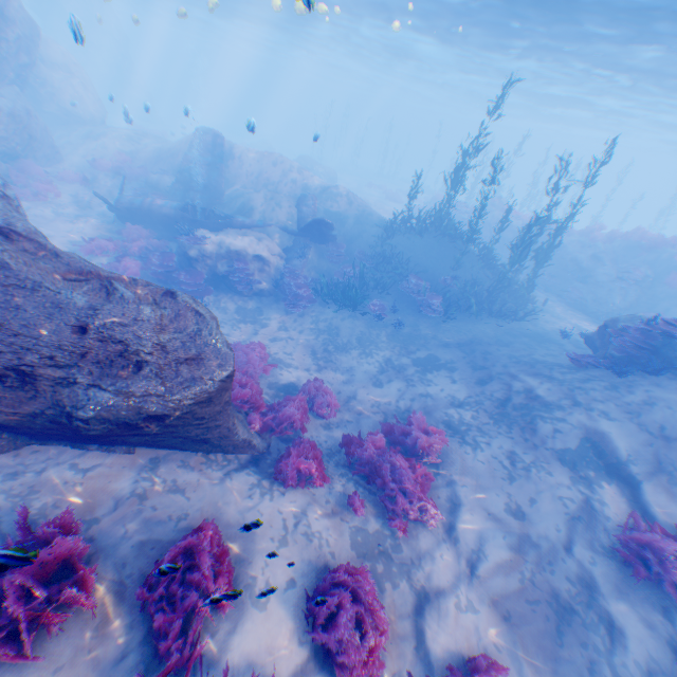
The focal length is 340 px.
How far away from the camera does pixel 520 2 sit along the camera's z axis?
16.9 metres

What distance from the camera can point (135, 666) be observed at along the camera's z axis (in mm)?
3344

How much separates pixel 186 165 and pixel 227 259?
26.7 feet

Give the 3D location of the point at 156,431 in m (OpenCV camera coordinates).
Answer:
(-3.07, 1.56, 5.70)

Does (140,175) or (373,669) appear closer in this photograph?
(373,669)

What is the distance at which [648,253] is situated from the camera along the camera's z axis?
64.2 feet

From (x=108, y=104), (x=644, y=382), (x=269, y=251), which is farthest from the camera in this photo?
(x=108, y=104)

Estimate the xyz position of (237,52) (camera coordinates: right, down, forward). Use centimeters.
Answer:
(-1996, -5653, 6688)

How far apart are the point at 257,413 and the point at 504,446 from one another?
6001 millimetres

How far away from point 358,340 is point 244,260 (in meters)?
5.91

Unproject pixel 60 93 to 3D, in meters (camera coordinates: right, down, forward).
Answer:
(-19.96, -17.60, 24.33)

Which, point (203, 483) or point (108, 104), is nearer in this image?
point (203, 483)

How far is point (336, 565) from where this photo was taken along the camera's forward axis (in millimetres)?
4738

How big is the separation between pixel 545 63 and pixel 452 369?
28.0 meters

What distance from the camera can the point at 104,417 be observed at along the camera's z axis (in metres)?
4.97

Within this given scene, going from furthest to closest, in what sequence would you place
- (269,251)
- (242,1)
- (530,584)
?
(242,1) > (269,251) > (530,584)

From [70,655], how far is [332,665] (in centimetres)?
280

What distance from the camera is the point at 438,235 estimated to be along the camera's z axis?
1717 cm

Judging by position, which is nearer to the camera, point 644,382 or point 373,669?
point 373,669

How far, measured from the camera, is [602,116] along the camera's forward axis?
38.8 metres

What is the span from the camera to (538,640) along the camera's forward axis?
17.7 ft

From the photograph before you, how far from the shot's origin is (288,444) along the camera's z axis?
779 centimetres

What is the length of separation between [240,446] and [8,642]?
4060 millimetres
